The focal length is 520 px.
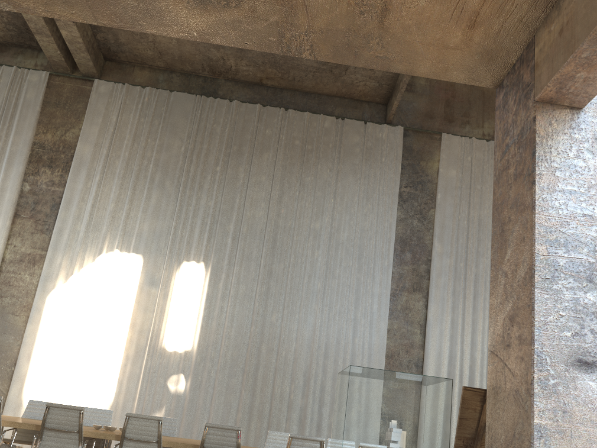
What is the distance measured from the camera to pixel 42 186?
40.2 feet

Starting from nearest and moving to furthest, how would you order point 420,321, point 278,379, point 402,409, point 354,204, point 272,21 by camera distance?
point 272,21
point 278,379
point 420,321
point 354,204
point 402,409

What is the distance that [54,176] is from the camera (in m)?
12.4

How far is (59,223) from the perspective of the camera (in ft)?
38.7

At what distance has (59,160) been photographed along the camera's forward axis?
41.2ft

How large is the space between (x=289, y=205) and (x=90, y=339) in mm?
5327

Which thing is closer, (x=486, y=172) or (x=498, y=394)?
(x=498, y=394)

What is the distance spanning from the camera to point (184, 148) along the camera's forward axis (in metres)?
12.7

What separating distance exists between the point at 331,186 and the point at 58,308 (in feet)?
22.1

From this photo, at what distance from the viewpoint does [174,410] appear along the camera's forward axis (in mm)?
10394

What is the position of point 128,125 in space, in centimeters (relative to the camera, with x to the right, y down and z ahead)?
(-407, -232, 1286)

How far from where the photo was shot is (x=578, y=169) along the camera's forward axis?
339cm

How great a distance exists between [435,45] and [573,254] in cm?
180

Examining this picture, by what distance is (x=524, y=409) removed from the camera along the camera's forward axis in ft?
9.44

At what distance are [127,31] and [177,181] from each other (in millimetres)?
3556

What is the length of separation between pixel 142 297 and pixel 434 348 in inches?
259

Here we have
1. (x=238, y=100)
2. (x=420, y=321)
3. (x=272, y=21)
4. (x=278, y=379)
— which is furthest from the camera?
(x=238, y=100)

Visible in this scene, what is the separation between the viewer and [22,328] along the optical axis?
11.0m

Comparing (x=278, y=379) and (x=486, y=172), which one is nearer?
(x=278, y=379)

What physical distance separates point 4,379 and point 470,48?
430 inches

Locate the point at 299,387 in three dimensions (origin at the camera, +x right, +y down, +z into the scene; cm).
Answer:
(3, 351, 1083)

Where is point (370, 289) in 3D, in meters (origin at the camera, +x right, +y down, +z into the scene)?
(1.64, 1.48, 11.79)
